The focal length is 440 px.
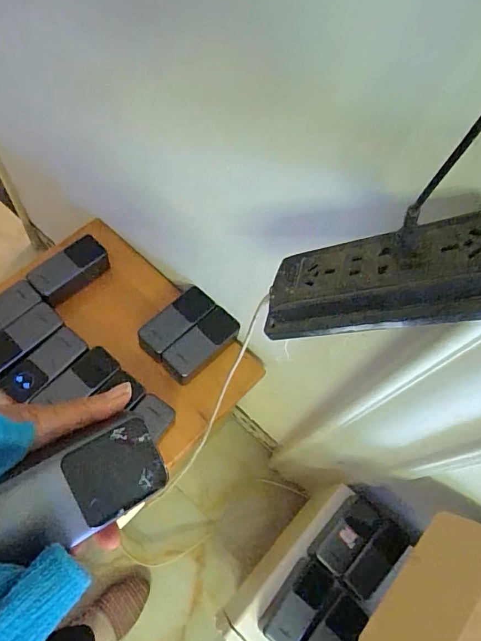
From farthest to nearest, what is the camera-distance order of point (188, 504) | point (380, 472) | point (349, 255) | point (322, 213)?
1. point (188, 504)
2. point (380, 472)
3. point (322, 213)
4. point (349, 255)

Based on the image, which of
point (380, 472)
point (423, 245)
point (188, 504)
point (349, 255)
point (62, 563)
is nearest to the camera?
point (62, 563)

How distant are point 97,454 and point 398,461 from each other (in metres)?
0.49

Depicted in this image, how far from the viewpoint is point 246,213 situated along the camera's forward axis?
1.779 feet

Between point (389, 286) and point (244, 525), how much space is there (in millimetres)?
881

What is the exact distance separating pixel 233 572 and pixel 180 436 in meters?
0.49

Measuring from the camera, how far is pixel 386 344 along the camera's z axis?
487 millimetres

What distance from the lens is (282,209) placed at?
19.20 inches

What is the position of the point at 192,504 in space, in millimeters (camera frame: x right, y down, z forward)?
(-119, 453, 1053)

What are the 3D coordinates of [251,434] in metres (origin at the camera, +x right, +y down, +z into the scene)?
(0.029, 0.291, 1.100)

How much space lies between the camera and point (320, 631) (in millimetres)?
652

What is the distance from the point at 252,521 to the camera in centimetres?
102.4

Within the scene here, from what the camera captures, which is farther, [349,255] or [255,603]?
[255,603]

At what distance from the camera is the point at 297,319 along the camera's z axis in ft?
1.14

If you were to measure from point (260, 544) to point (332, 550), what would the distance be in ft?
1.10

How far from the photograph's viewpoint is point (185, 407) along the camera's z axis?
700 millimetres

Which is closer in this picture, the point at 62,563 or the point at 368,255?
the point at 62,563

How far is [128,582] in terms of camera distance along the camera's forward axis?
93.3 cm

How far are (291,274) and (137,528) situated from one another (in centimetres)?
89.6

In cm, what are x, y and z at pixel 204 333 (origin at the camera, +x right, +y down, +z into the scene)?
(-5.7, 2.2, 70.3)

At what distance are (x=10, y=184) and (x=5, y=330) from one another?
0.60m

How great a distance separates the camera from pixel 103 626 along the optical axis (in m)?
0.88

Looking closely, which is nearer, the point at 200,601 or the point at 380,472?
the point at 380,472
